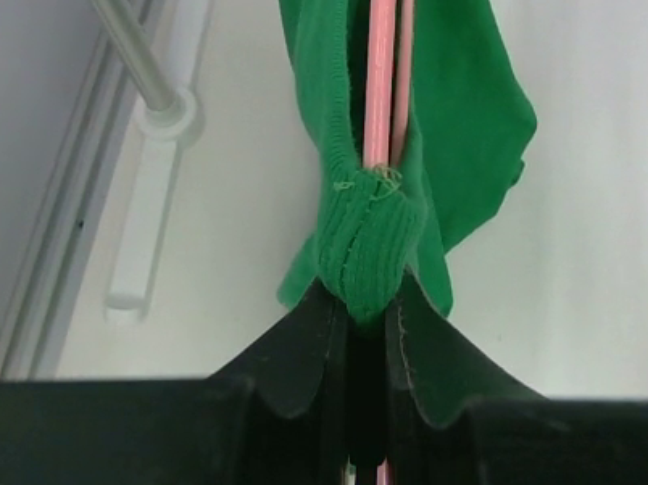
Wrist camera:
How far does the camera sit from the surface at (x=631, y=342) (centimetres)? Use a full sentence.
From the viewpoint of this photo, the surface at (x=631, y=342) is 50.8cm away.

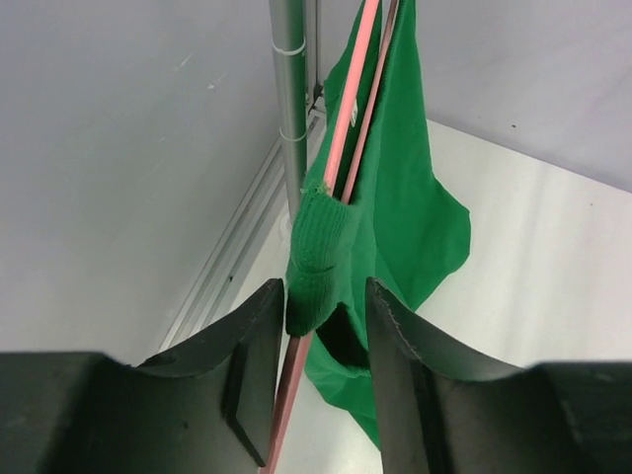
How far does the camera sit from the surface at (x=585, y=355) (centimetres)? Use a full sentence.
From the viewpoint of this photo, the surface at (x=585, y=355) is 51.7cm away.

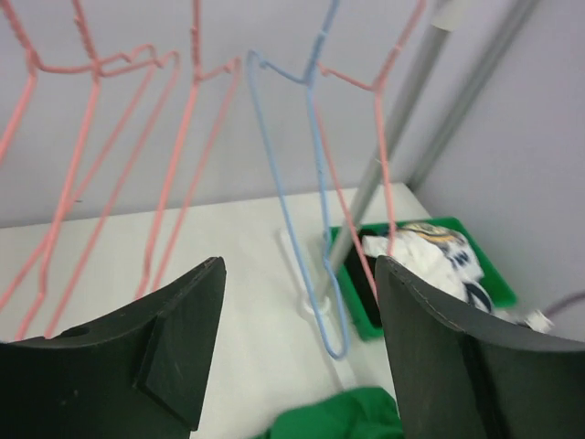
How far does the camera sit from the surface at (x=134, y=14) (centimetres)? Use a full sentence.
From the viewpoint of this photo, the surface at (x=134, y=14) is 49.0cm away.

